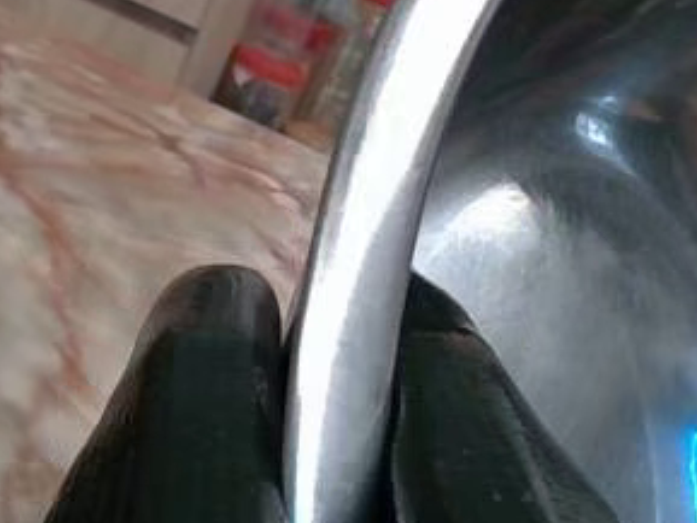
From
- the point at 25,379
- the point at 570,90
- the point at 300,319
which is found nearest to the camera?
the point at 300,319

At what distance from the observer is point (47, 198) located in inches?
20.45

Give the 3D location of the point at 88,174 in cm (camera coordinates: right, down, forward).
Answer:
(-15.6, -5.2, 57.5)

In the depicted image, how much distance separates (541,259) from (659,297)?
0.093ft

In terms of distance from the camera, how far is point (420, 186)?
75 millimetres

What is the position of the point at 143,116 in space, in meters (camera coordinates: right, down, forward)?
(-0.154, -0.108, 0.724)

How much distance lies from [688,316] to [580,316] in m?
0.025

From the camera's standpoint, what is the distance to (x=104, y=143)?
640 mm

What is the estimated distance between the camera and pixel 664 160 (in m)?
0.161

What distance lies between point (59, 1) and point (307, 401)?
112.9 centimetres

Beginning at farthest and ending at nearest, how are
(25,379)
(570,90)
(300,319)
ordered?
(25,379) > (570,90) > (300,319)

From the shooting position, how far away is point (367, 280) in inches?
2.80

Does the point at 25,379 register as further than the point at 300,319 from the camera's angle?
Yes

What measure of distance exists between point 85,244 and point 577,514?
1.490 feet

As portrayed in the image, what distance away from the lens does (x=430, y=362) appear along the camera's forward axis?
0.241 ft

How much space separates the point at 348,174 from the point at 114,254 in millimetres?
440

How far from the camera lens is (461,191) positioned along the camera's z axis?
0.135 metres

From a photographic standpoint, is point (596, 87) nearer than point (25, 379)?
Yes

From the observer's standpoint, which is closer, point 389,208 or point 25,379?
point 389,208

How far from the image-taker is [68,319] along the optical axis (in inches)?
16.57

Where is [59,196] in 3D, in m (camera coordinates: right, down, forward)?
(-0.160, -0.036, 0.529)

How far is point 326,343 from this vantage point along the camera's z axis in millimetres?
69

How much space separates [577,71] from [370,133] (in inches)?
2.98
